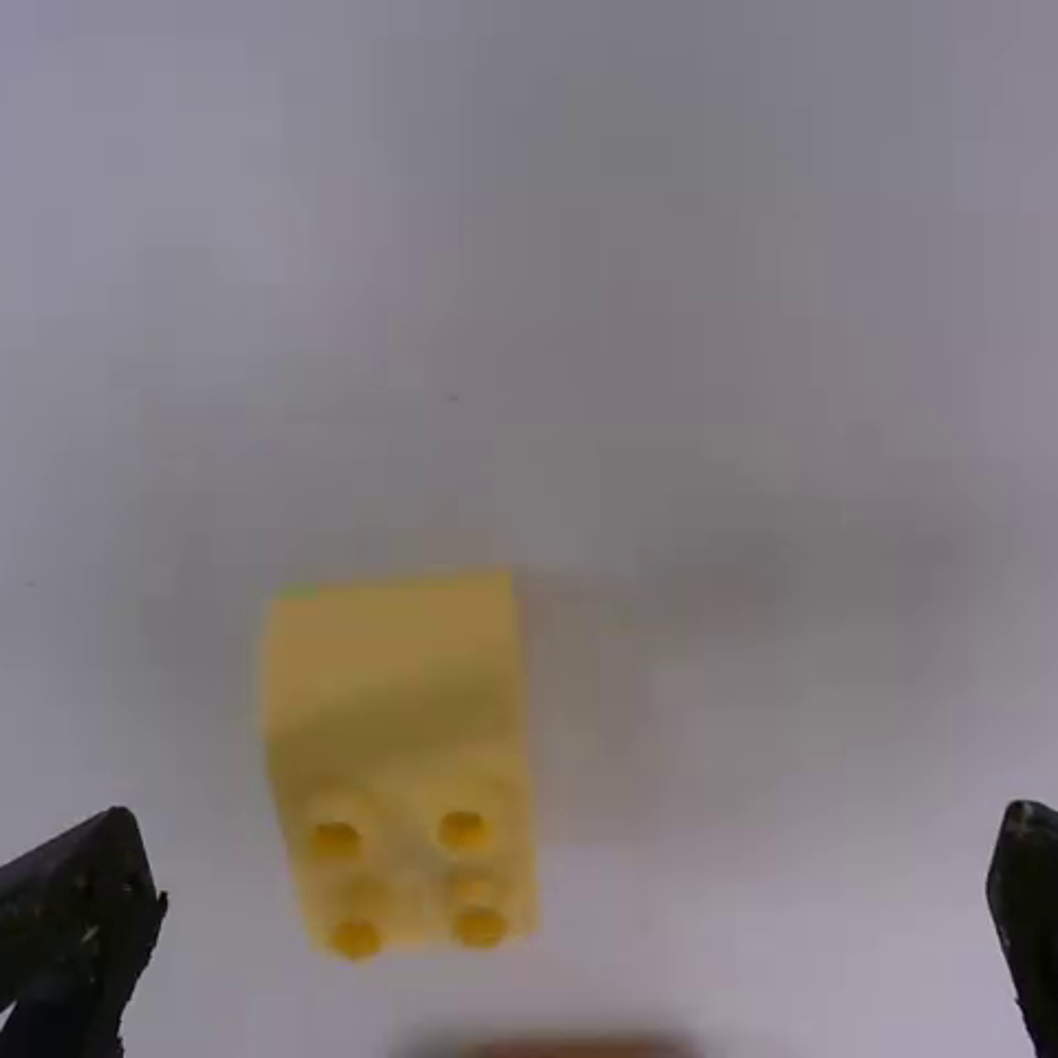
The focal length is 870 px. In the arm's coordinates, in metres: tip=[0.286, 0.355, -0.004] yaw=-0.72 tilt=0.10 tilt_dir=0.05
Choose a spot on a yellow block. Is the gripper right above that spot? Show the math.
Yellow block: at (393, 752)
Spot straight below the gripper: (558, 701)
Gap right in the image ≈ -0.021 m
Gap up in the image ≈ 0.008 m, ignoring height (the point only appears below the landing spot because of the viewpoint)
Image right, in the arm's axes = (cos(yaw), sin(yaw)) = (cos(-0.72), sin(-0.72)) = (0.752, -0.659)
Image up, in the arm's axes = (-sin(yaw), cos(yaw)) = (0.659, 0.752)
Move = gap right * image right + gap up * image up = -0.021 * (0.752, -0.659) + 0.008 * (0.659, 0.752) = (-0.011, 0.020) m
Goal = tip + move = (0.286, 0.355) + (-0.011, 0.020) = (0.275, 0.375) m
Distance to move = sqrt((-0.011)^2 + 0.020^2) = 0.023 m
Lined up (within 0.02 m)? 0.023 >= 0.02, so no
